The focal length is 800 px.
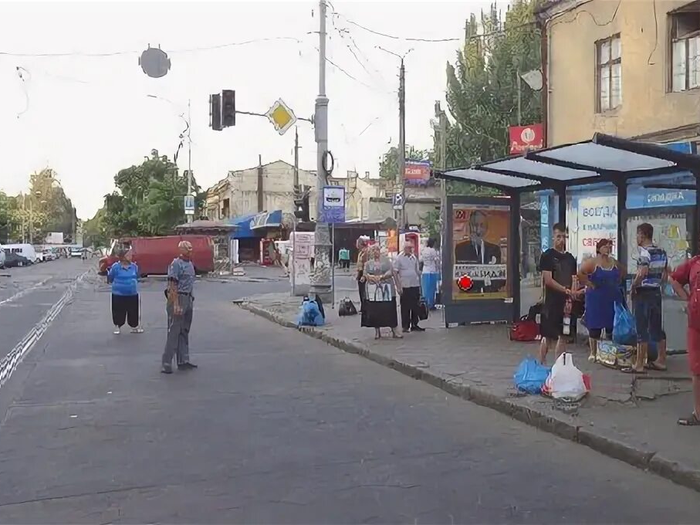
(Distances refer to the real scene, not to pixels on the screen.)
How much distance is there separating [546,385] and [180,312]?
4981 millimetres

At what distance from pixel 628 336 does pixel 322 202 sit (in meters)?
11.1

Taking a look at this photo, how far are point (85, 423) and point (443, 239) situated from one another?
8.16 meters

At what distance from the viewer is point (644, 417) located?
7.32 metres

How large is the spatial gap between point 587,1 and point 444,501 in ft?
46.5

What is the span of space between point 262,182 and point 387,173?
12.4 m

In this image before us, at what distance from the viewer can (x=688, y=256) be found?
10.6m

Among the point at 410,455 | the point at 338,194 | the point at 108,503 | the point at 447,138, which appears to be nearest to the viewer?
the point at 108,503

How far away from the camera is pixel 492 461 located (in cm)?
631

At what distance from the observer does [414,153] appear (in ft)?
209

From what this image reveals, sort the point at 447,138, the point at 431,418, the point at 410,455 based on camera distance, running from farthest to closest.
the point at 447,138 → the point at 431,418 → the point at 410,455

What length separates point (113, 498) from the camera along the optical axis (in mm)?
5355

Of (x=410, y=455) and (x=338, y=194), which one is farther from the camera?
(x=338, y=194)

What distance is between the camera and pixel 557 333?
947cm

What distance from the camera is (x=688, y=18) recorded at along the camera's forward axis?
47.7 ft

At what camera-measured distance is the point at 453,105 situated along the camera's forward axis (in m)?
33.5

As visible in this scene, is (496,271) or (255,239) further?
(255,239)

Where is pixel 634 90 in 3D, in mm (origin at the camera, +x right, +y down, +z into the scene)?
(5461, -3294, 15353)

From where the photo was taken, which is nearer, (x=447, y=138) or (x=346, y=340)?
(x=346, y=340)

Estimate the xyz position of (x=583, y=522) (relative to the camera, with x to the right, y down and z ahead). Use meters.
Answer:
(1.44, 1.60, 4.94)

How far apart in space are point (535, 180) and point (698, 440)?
24.6 ft

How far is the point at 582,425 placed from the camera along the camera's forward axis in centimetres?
704

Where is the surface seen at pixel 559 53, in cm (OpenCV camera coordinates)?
(470, -468, 1792)
